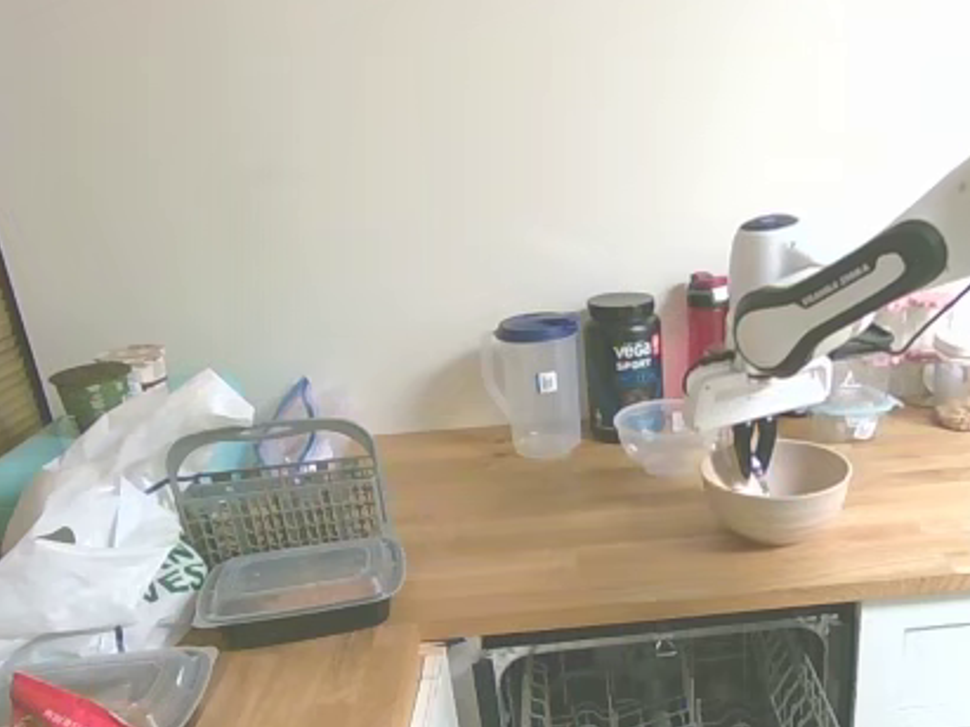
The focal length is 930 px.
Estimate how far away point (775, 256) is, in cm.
104.1
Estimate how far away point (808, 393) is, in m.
1.196
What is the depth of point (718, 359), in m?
1.129
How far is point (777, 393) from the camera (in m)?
1.176
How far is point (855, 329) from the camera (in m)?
1.022
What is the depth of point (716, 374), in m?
1.131
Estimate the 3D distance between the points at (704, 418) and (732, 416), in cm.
4.1
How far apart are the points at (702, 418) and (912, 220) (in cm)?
37.9
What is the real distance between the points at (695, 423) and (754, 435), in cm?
10.0
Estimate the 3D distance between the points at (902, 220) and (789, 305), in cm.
13.9
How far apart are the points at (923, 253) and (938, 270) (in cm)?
2.1
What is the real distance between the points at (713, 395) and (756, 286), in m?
0.145
